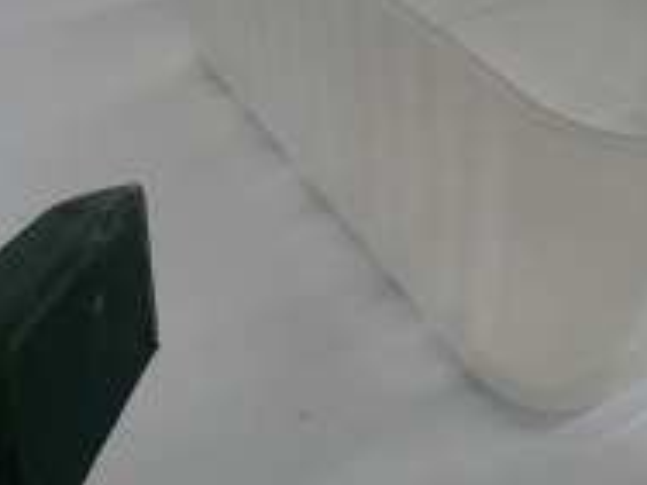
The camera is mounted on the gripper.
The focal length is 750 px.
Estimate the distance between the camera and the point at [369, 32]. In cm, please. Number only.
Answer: 15.3
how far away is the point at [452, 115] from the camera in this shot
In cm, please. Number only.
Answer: 13.7
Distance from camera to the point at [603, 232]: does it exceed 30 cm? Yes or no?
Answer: No.
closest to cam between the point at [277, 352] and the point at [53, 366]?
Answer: point at [53, 366]
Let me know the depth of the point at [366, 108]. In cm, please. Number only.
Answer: 17.2
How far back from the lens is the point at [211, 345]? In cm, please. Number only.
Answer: 20.1
